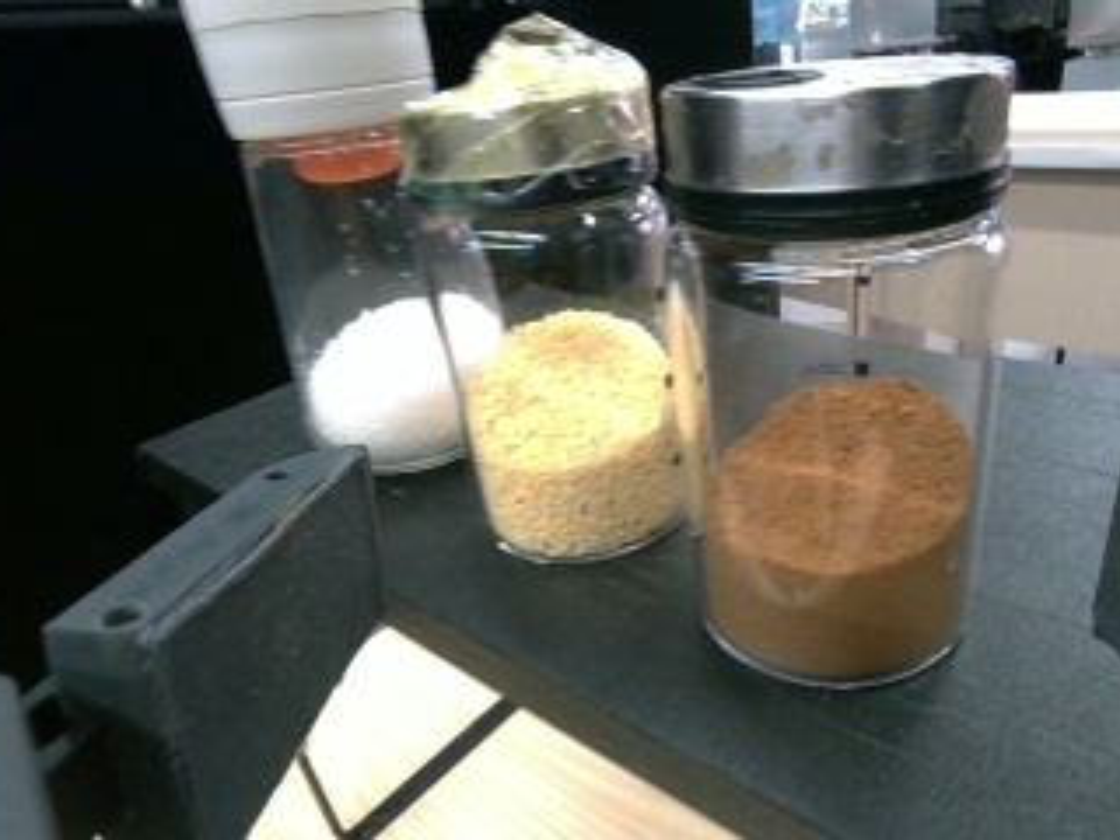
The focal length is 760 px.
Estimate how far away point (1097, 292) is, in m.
1.435
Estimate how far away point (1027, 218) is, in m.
1.464
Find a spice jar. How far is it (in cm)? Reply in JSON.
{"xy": [838, 166], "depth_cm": 10.3}
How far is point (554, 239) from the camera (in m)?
0.156
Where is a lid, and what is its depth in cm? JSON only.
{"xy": [316, 64], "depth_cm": 18.6}
